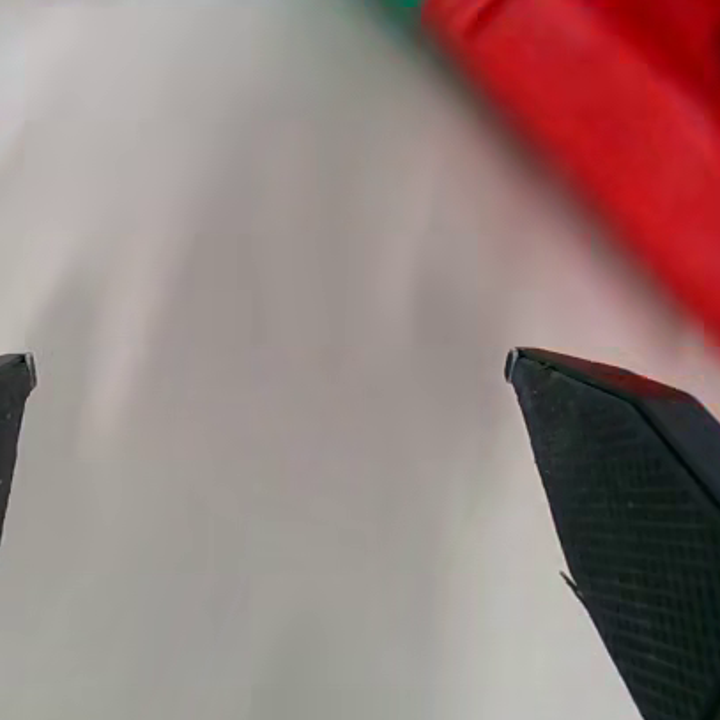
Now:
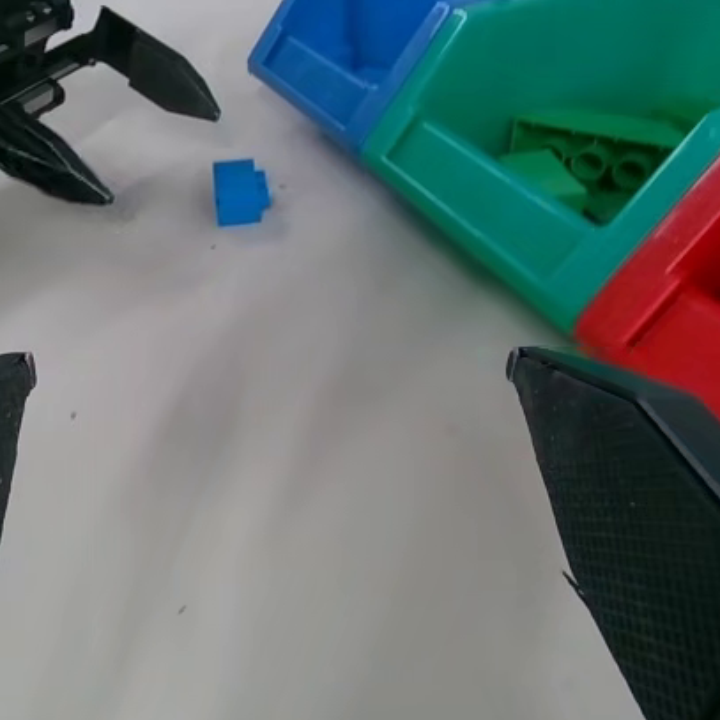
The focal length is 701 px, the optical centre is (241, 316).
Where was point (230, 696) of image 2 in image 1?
hidden
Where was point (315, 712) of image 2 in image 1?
[106, 396]
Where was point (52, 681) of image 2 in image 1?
out of view
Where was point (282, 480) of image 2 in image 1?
[93, 179]
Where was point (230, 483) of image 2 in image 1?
[36, 180]
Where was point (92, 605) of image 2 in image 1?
out of view
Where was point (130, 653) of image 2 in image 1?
out of view
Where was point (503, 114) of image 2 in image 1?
out of view
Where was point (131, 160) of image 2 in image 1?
out of view
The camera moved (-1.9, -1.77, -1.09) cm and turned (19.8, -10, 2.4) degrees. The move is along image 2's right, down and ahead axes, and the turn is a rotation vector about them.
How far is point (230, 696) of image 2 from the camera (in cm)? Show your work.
Match in image 1: hidden, so can't triangulate
Estimated depth ~ 16.3 cm
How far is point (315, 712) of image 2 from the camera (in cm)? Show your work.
Match in image 1: (106, 396)
Lens distortion: small
Without the rotation = (106, 396) rotated by (-19.8, 10, -2.4) degrees = (233, 663)
Disparity in x = 233 - 315 = -82 px
Pixels from centre = 233 - 241 = -8 px
Depth = (focal length * move right - pixels from centre * move ahead) / disparity = (701 * (-1.9) - (-8) * (-1.09)) / (-82) = (-1331.9 - 8.72) / (-82) = -1340.62 / (-82) = 16.3 cm
